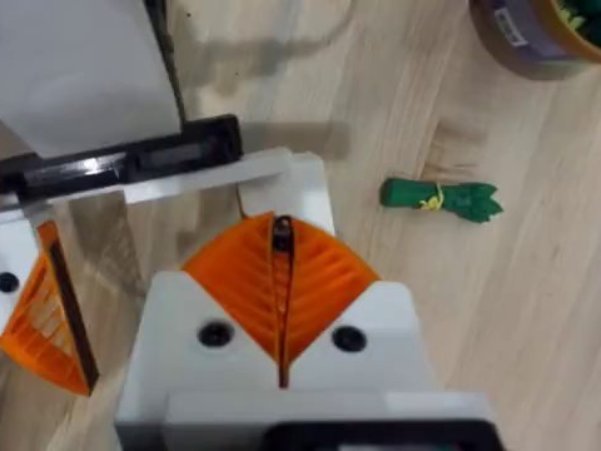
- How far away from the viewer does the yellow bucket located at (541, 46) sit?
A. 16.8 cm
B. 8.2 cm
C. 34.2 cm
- C
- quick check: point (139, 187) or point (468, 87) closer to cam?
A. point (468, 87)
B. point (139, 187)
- B
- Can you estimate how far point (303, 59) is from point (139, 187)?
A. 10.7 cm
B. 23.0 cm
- B
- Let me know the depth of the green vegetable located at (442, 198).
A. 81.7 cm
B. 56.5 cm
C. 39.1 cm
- C
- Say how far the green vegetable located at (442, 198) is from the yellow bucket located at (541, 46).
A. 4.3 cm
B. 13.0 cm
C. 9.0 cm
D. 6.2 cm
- B
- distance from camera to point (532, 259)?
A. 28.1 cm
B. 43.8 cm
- B
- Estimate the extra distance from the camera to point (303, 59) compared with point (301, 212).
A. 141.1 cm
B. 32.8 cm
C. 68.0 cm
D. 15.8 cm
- D
